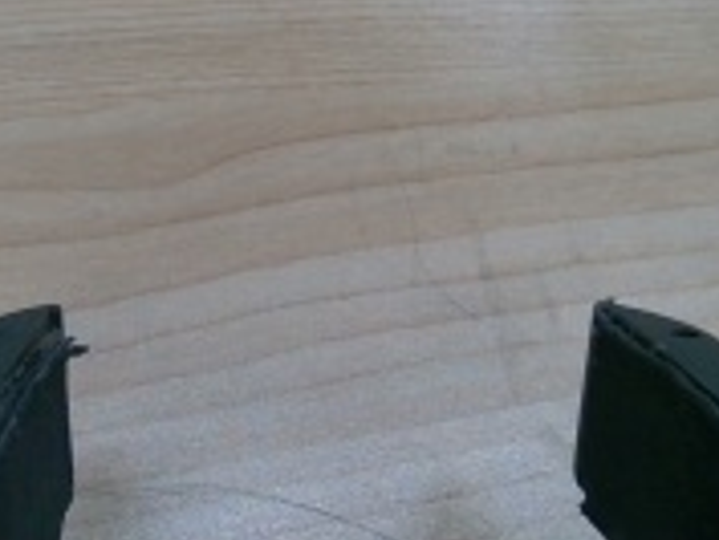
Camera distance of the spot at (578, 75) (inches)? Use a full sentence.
Looking through the camera, the spot at (578, 75) is about 6.8 in away.

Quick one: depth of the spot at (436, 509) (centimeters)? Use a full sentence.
The camera sees the spot at (436, 509) at a depth of 12.8 cm.

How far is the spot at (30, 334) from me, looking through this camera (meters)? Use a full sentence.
The spot at (30, 334) has a depth from the camera of 0.086 m.

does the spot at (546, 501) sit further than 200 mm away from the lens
nope

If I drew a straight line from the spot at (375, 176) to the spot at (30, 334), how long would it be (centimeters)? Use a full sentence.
In the real scene, the spot at (375, 176) and the spot at (30, 334) are separated by 8.1 cm, point to point.

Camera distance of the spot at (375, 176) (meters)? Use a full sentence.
Relative to the camera, the spot at (375, 176) sits at a depth of 0.155 m.

